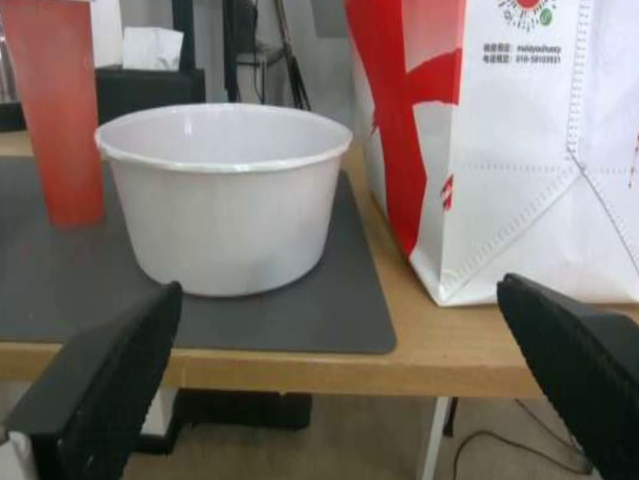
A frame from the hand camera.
Prompt: Which is farther from the spot the photo was taken from, the spot at <447, 245> or the white bowl at pixel <224, 195>? Answer in a sentence.
Response: Of the spot at <447, 245> and the white bowl at pixel <224, 195>, the more remote from the camera is the spot at <447, 245>.

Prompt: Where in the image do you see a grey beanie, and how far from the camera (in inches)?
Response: I don't see any grey beanie in this image.

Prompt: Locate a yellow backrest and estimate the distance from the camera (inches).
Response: I can't tell, because I don't see any yellow backrest.

Prompt: between the takeout bag at pixel <533, 120> and the spot at <84, 477> which is further from camera
Answer in a sentence.
Response: Between the takeout bag at pixel <533, 120> and the spot at <84, 477>, the object deeper in the scene is the takeout bag at pixel <533, 120>.

